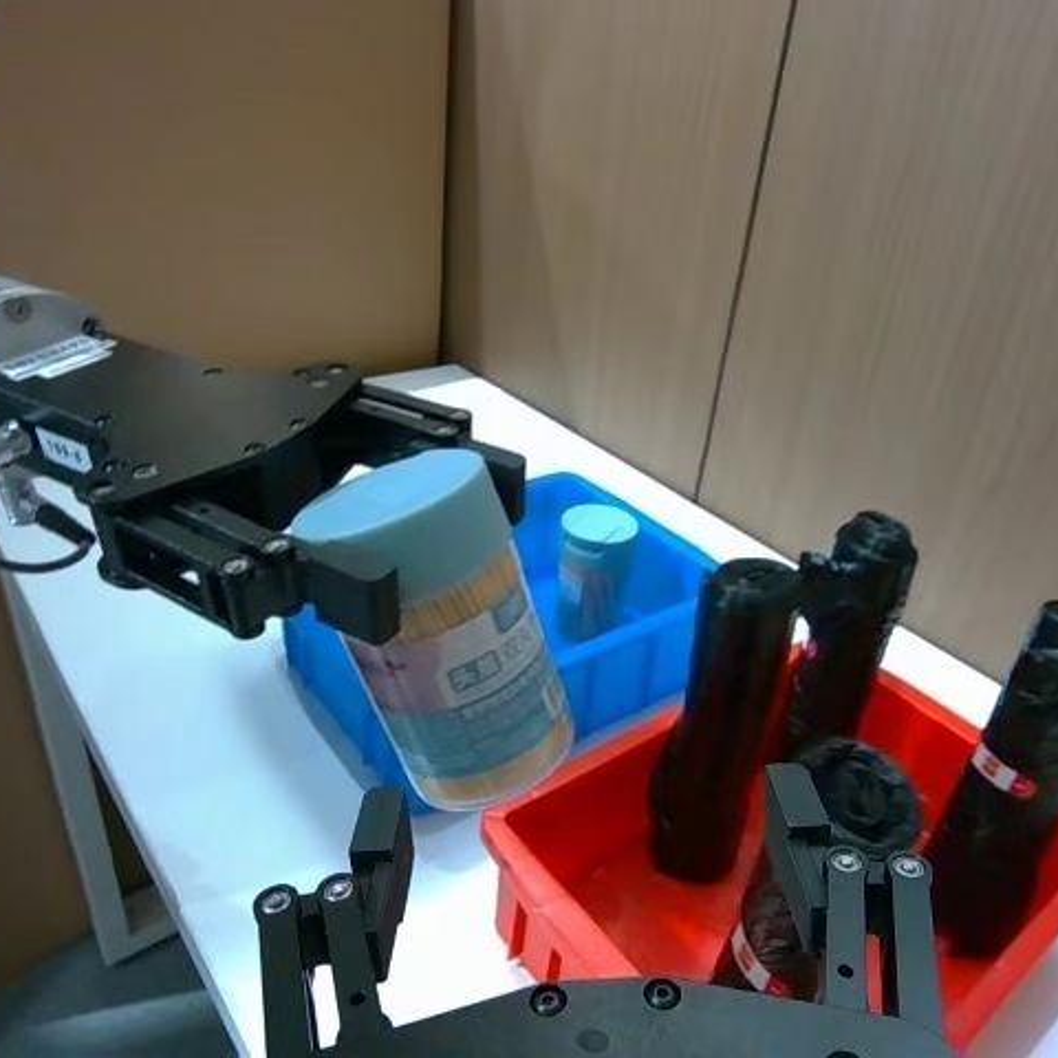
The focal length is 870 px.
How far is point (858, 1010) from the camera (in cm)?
11.8
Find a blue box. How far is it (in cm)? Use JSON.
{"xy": [631, 666], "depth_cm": 48.9}
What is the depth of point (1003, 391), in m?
0.535
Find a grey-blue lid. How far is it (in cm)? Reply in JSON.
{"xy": [426, 512], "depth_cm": 19.0}
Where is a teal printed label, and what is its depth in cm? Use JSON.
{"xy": [470, 695], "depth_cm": 20.4}
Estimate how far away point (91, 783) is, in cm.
88.1
